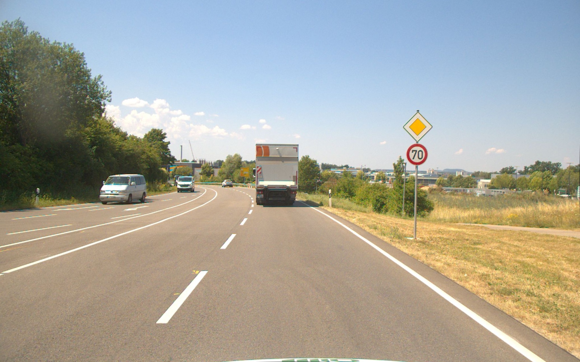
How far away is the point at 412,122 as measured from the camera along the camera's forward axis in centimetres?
1367

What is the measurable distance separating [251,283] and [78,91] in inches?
1382

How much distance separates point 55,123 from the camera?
37.2m

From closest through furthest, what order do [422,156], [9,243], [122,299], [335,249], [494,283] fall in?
[122,299] < [494,283] < [335,249] < [9,243] < [422,156]

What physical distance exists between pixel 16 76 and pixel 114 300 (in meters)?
35.3

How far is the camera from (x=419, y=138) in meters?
13.6

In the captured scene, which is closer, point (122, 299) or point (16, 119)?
point (122, 299)

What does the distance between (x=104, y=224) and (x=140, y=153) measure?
44.4m

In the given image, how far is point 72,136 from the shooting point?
140 ft

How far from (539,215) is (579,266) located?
18281 mm

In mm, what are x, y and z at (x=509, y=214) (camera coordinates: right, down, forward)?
(11649, 1898, 26480)

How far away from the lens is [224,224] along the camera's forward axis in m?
16.4

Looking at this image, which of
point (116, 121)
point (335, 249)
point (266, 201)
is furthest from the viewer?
point (116, 121)

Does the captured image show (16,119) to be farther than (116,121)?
No

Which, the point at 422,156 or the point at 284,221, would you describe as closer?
the point at 422,156

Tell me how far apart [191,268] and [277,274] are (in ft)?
5.39

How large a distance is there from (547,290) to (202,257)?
5968 mm

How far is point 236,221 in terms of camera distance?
1778 cm

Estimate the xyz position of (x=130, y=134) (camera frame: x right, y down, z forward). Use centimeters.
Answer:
(-2166, -544, 6415)

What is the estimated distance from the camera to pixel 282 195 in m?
29.1

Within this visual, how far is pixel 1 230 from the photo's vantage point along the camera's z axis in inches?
578

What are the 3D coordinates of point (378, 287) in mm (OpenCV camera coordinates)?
(1167, 1450, 6792)

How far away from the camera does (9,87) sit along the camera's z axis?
103ft
